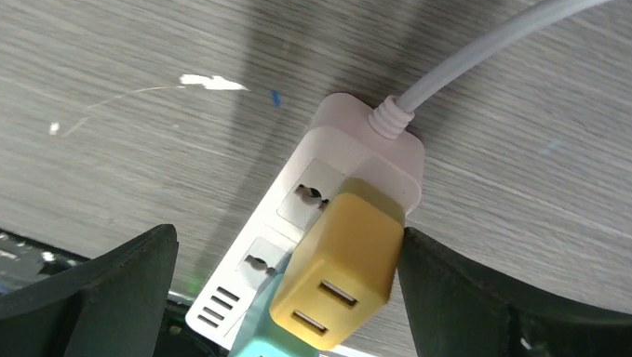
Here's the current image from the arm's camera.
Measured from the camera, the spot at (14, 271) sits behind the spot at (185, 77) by 10.0 centimetres.
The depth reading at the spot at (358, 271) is 11.7 centimetres.
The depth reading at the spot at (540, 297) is 8.3 centimetres.
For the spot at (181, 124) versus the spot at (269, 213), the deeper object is the spot at (181, 124).
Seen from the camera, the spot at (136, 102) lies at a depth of 17.7 centimetres.
